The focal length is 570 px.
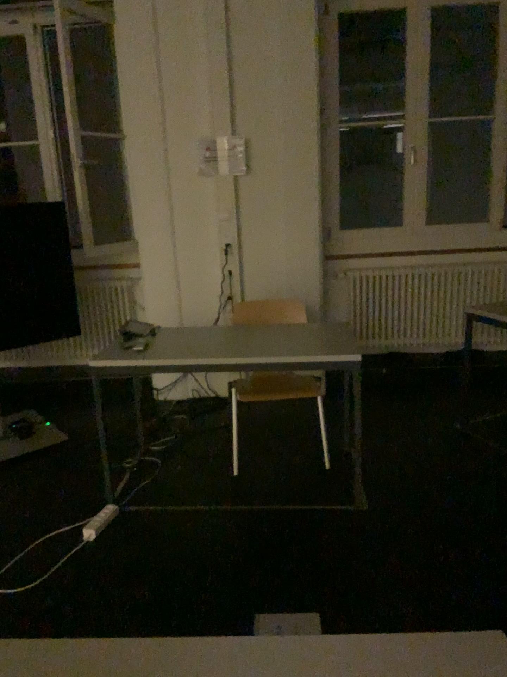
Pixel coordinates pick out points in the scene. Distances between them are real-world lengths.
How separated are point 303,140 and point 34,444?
2471 mm

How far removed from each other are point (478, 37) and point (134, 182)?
2.56m

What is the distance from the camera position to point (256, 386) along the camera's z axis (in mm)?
2932

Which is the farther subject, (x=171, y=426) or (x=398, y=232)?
(x=398, y=232)

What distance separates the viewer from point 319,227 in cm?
369

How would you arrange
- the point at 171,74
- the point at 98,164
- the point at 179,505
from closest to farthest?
the point at 179,505 < the point at 171,74 < the point at 98,164

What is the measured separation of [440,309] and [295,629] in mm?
2837

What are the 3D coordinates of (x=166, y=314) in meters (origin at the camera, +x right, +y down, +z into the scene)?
(-0.58, -0.11, 3.82)

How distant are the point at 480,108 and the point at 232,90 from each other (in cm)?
178

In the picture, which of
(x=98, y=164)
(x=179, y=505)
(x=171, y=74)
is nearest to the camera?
(x=179, y=505)

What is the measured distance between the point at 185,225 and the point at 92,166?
98 cm

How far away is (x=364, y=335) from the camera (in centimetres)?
427

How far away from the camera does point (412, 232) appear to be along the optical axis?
4.16 metres

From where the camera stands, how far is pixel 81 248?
169 inches

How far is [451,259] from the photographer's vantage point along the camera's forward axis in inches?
162

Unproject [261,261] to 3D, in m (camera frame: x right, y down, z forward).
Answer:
(0.06, -0.46, 3.76)

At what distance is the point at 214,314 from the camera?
3789mm

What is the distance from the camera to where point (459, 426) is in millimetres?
3289

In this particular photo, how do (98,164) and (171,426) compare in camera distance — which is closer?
(171,426)

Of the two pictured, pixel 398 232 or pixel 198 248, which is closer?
pixel 198 248

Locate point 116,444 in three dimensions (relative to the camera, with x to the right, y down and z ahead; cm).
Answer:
(-80, 66, 332)

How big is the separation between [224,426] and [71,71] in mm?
2709

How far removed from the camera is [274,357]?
2.51 m
